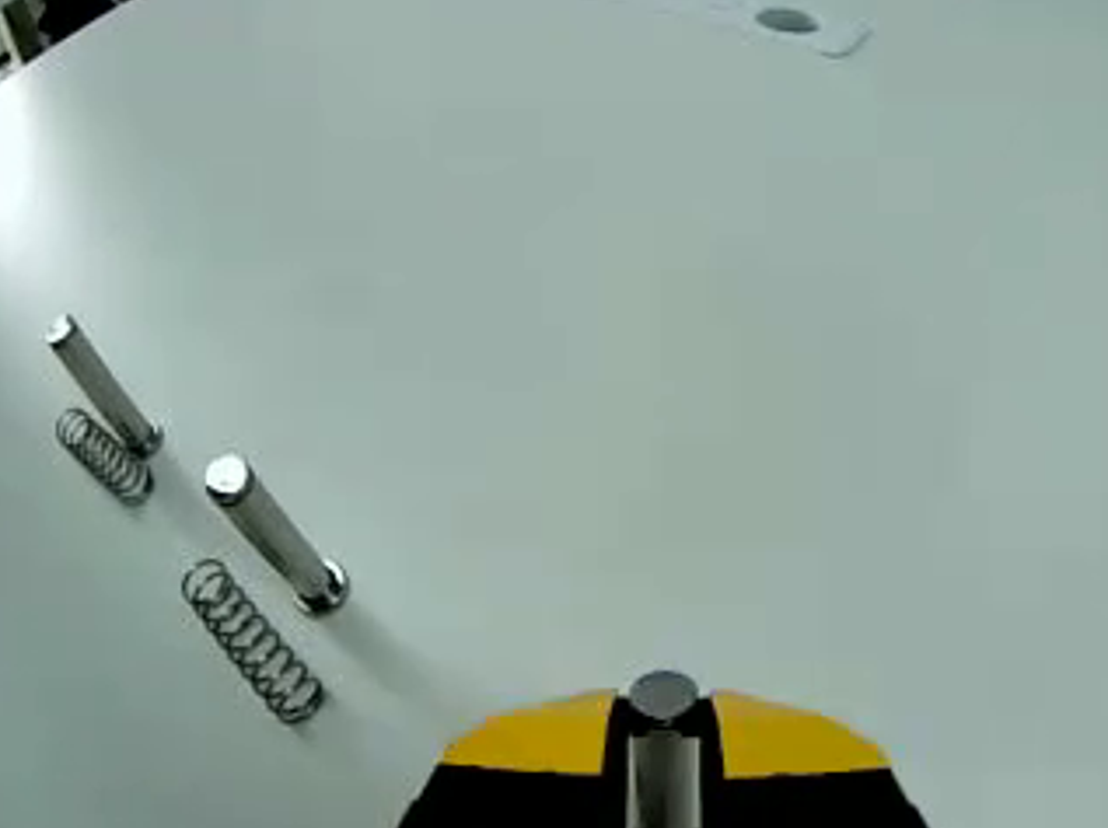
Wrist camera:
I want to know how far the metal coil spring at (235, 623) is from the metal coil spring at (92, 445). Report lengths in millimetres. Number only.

98

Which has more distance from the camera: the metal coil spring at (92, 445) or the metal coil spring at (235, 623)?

metal coil spring at (92, 445)

